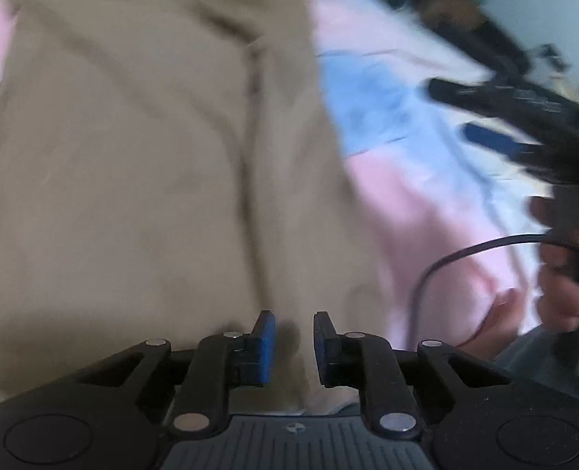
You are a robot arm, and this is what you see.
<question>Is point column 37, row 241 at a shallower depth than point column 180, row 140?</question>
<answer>Yes.</answer>
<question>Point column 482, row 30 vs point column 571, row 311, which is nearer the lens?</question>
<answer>Point column 571, row 311 is the nearer one.</answer>
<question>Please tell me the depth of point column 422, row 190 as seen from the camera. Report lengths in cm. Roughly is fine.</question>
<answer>Looks like 35 cm.</answer>
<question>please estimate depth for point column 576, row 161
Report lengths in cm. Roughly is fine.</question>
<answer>15 cm, roughly.</answer>
